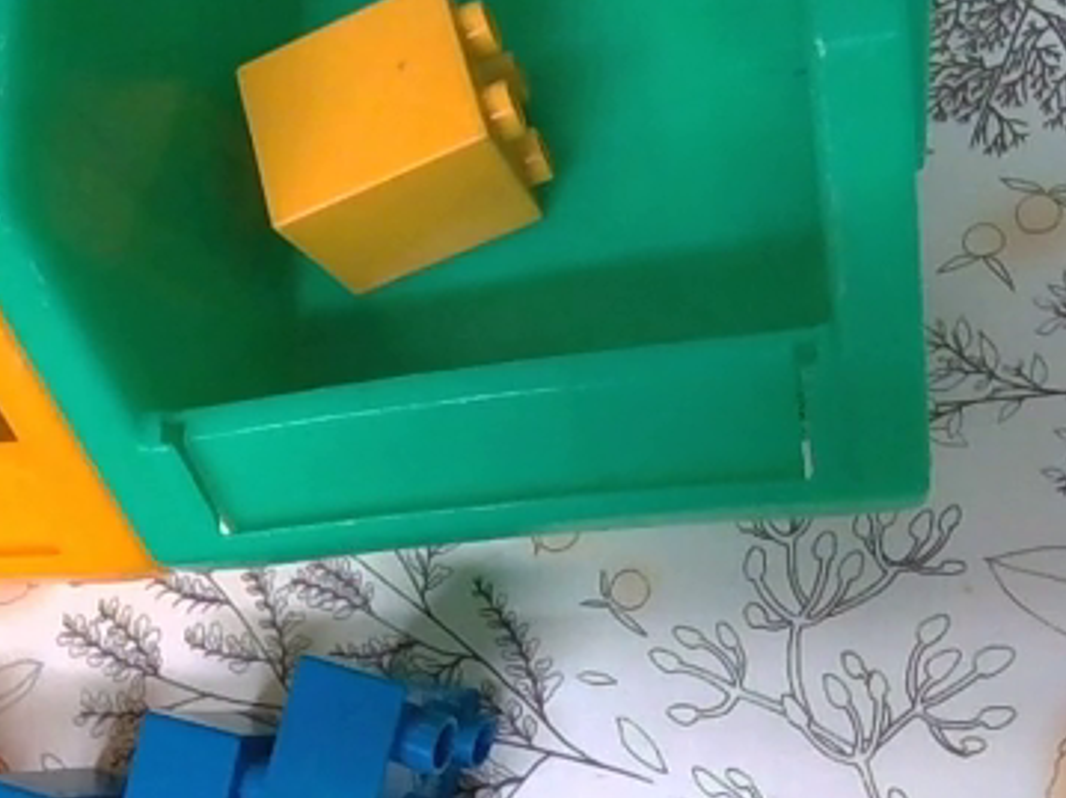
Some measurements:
Find the true width of the yellow brick at pixel (396, 143). Report lengths in inches. Reply in plain English. Approximately 1.8 inches.
What's the depth of the yellow brick at pixel (396, 143) in this frame, in inches? Reply in plain English. I'd estimate 7.2 inches.
